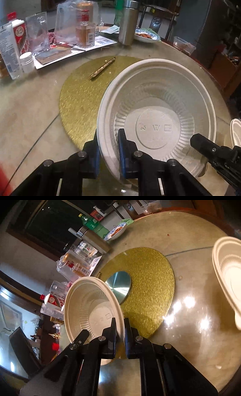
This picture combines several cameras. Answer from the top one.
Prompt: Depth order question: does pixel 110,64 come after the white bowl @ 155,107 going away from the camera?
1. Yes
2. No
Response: 1.

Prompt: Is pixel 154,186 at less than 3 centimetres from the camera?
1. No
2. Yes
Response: 1.

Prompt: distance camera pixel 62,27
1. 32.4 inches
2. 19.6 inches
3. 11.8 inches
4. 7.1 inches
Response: 3.

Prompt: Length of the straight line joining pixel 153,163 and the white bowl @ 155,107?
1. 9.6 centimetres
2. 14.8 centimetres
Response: 1.

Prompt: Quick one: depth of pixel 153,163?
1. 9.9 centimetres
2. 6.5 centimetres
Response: 2.

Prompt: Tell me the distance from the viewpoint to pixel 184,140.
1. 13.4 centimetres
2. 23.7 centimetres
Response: 1.

